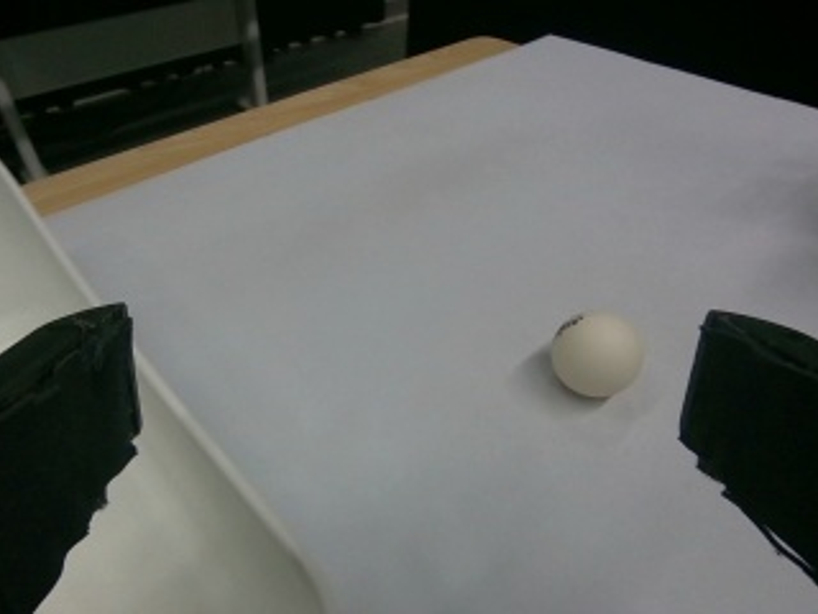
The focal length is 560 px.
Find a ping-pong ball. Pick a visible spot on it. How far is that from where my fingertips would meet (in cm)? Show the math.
Where the fingertips would meet: pixel (405, 344), depth ≈ 11.4 cm
Ping-pong ball: pixel (596, 351), depth ≈ 24.4 cm
Forward = object depth - fingertip depth = 24.4 - 11.4 = 13.0 cm
Right of the fingertips ≈ 9.5 cm
Down from the fingertips ≈ 1.2 cm
Distance = sqrt(forward^2 + right^2 + down^2) = sqrt(13.0^2 + 9.5^2 + 1.2^2) = 16.1 cm
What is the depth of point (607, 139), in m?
0.465
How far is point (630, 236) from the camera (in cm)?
36.3
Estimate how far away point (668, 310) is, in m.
0.312
